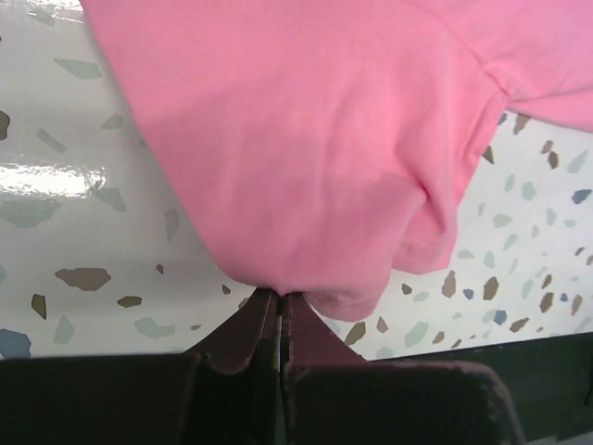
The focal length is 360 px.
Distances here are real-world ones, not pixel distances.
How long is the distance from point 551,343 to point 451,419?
359 millimetres

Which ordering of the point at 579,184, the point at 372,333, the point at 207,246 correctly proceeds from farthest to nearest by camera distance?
the point at 579,184 → the point at 372,333 → the point at 207,246

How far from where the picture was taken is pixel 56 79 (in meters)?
0.13

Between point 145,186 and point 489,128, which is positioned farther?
point 489,128

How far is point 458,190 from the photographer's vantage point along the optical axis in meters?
0.21

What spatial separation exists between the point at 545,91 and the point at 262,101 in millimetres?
170

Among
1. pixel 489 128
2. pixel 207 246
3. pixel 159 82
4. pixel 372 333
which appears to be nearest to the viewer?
pixel 159 82

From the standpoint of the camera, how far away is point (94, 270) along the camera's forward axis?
0.527ft

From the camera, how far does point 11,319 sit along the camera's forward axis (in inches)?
6.09

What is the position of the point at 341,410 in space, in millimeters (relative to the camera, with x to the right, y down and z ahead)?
(3, 16, 31)

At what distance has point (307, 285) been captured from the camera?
5.61 inches

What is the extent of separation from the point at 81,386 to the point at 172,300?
0.506ft

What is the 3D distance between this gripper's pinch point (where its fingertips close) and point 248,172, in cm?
5.3

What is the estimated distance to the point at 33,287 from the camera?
0.505ft

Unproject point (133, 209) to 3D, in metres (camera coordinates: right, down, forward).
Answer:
(-0.074, -0.007, 0.158)

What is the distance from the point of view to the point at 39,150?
0.14 m

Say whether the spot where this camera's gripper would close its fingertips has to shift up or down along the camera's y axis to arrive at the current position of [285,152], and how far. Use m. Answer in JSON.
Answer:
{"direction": "up", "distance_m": 0.058}

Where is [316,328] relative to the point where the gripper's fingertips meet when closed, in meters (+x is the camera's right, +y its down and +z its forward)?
(0.012, 0.002, -0.056)

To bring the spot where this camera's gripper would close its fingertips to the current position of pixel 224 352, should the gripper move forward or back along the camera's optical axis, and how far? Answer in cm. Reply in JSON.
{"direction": "back", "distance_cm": 7.3}

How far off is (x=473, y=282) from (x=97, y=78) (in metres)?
0.25

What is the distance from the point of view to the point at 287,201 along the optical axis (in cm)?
17.1

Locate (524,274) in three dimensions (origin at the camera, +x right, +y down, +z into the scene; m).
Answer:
(0.168, 0.037, 0.270)

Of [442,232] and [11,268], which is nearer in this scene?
[11,268]

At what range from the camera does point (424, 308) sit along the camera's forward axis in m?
0.24

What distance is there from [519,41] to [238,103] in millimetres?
158

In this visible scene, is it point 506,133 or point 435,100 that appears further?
point 506,133

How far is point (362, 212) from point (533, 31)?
0.14 metres
